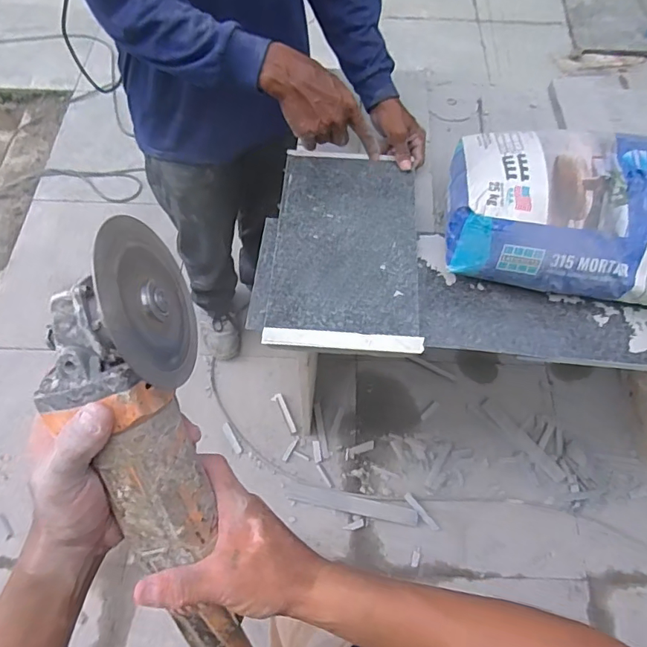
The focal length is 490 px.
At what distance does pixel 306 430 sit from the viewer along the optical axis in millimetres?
1359

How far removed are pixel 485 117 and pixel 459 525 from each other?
99.3 cm

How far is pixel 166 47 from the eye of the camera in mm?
590

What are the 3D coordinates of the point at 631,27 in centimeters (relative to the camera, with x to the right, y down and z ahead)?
(128.4, -123.1, 202.0)

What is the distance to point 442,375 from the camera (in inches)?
57.15

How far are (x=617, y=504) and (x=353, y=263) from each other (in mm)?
1096

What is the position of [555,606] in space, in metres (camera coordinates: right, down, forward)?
(0.573, 0.698, 1.196)

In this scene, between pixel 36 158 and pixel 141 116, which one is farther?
pixel 36 158

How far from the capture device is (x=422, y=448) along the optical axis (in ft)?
4.47

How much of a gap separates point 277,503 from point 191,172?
885 mm

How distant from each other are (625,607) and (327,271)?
117.6cm

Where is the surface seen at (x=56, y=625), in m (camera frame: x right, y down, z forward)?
(-0.167, 0.189, 0.303)

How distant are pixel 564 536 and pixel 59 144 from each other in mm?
2058

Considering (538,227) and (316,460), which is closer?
(538,227)

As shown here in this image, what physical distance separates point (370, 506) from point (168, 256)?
1.13 metres

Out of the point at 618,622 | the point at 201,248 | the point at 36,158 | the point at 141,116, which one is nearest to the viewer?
the point at 141,116

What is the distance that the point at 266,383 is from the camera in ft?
4.70

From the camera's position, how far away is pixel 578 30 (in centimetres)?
205.6

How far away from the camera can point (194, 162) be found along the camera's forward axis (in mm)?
836

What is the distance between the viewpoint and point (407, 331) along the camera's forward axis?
0.68 m

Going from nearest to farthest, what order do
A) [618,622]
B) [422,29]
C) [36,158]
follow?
[618,622] < [36,158] < [422,29]

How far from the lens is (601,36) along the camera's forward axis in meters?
2.05

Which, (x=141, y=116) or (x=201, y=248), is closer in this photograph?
(x=141, y=116)
